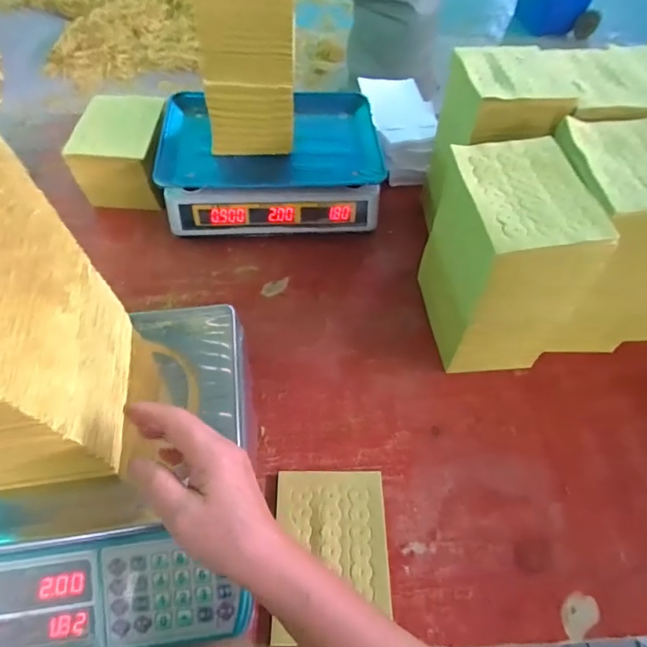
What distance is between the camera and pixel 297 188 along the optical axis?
65.6 centimetres

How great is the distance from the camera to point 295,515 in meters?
0.477

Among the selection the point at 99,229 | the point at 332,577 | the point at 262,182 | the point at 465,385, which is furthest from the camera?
the point at 99,229

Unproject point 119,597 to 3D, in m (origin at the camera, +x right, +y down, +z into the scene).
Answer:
(-0.178, 0.240, 0.388)

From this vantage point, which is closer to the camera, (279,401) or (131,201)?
(279,401)

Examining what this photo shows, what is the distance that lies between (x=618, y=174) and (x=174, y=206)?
557 millimetres

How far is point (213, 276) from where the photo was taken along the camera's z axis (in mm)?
667

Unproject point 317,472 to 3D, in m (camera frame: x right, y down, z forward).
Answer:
(-0.006, 0.170, 0.504)

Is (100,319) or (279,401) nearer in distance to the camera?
(100,319)

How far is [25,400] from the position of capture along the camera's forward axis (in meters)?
0.285

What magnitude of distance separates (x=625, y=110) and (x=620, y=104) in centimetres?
1.1

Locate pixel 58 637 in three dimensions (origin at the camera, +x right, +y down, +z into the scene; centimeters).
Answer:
(-22.7, 26.9, 38.0)

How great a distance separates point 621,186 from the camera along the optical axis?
0.450m

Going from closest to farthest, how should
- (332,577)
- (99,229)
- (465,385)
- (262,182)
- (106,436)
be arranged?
(332,577) → (106,436) → (465,385) → (262,182) → (99,229)

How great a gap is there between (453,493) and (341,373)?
19.7 centimetres

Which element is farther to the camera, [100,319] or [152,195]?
[152,195]

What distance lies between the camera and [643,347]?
628 mm

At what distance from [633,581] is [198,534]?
45.6cm

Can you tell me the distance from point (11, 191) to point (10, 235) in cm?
3.4

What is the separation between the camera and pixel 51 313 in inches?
12.80

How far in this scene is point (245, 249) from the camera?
0.694 meters

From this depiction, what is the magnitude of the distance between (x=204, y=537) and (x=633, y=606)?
447 millimetres

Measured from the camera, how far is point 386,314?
2.115ft
